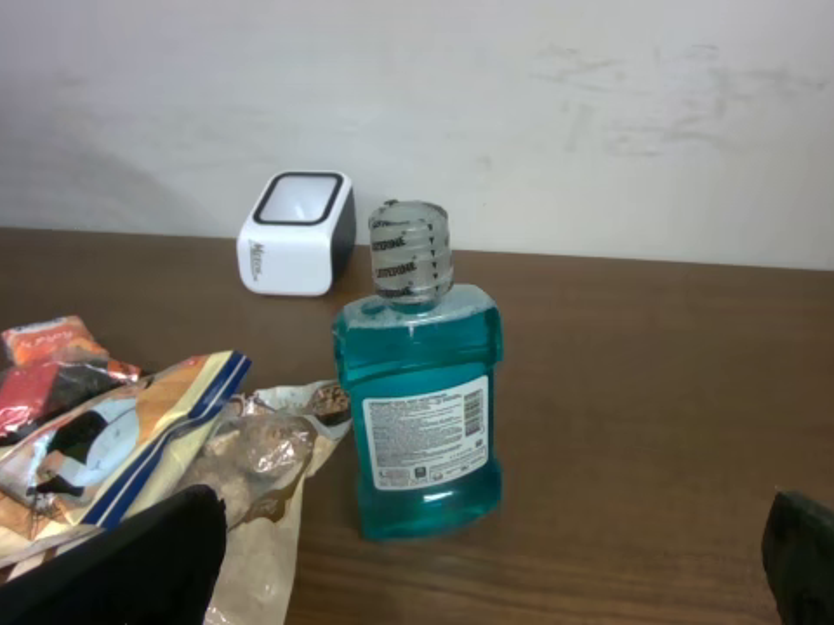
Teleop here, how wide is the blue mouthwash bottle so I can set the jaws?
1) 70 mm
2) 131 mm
1
